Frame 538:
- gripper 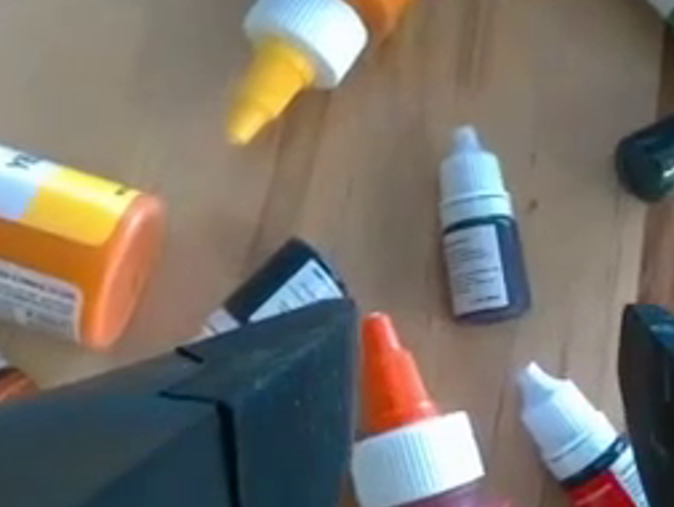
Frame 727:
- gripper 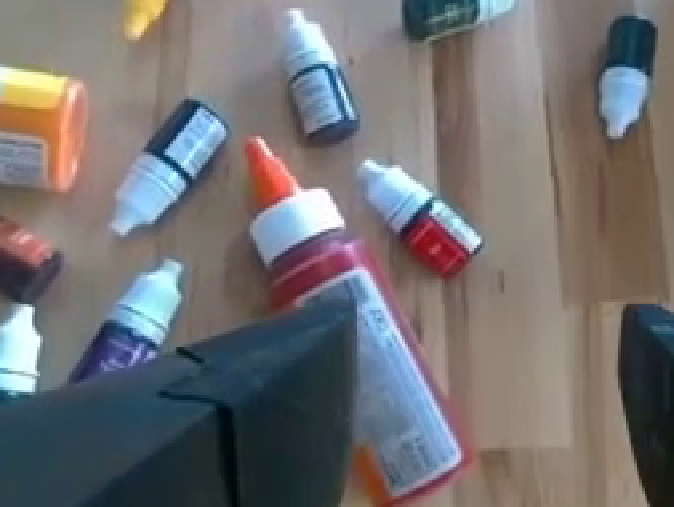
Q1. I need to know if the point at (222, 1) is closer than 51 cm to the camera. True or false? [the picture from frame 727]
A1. true

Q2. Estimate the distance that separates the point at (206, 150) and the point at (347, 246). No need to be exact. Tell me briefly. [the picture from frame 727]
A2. My estimate is 6 cm.

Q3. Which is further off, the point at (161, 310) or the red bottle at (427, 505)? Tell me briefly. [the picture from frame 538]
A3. I think the point at (161, 310).

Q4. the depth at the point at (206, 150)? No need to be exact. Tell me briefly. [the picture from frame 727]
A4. Roughly 28 cm from the viewpoint.

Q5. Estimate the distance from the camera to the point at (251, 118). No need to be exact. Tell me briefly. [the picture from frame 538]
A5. Somewhere near 20 cm.

